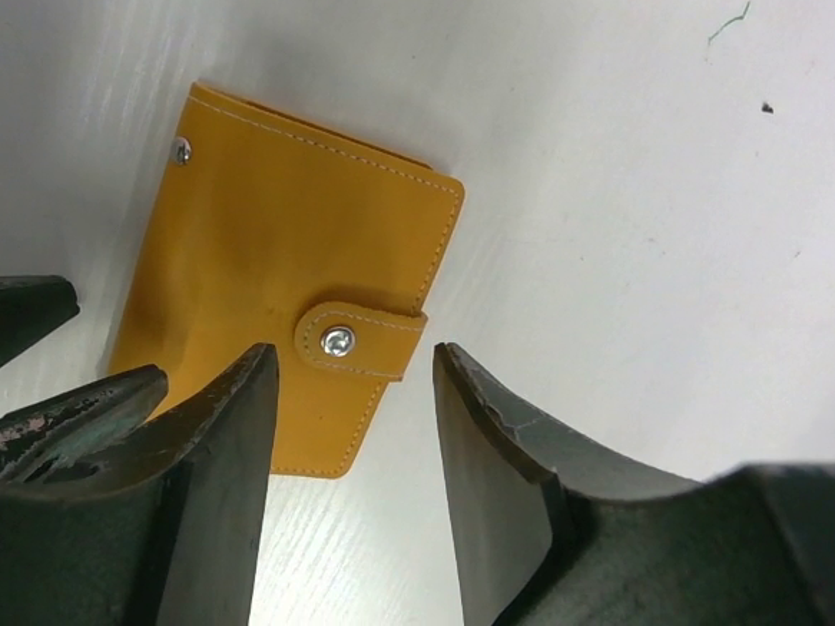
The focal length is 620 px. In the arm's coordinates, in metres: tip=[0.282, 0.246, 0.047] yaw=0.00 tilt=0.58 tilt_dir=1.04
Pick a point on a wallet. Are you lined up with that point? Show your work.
Wallet: pixel (302, 224)
Going straight down, the gripper lands at: (329, 315)
Error right in the image ≈ -0.005 m
Error up in the image ≈ 0.026 m
Image right, in the arm's axes = (cos(yaw), sin(yaw)) = (cos(0.00), sin(0.00)) = (1.000, 0.000)
Image up, in the arm's axes = (-sin(yaw), cos(yaw)) = (0.000, 1.000)
Move = error right * image right + error up * image up = -0.005 * (1.000, 0.000) + 0.026 * (0.000, 1.000) = (-0.005, 0.026) m
Goal = tip + move = (0.282, 0.246) + (-0.005, 0.026) = (0.277, 0.272) m
Distance to move = sqrt((-0.005)^2 + 0.026^2) = 0.026 m
Lined up (within 0.02 m)? 0.026 >= 0.02, so no
